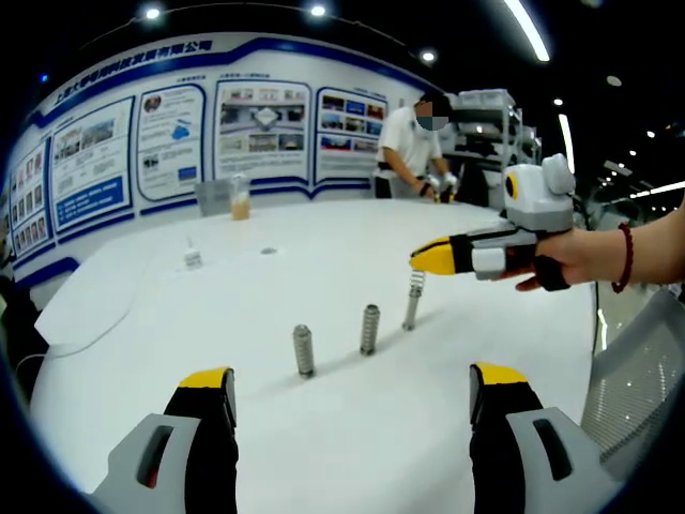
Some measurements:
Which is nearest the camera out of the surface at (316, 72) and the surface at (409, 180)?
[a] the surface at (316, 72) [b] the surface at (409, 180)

b

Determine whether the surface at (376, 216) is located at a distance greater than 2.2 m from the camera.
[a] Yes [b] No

b

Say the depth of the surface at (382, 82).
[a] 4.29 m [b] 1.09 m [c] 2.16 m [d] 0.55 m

c

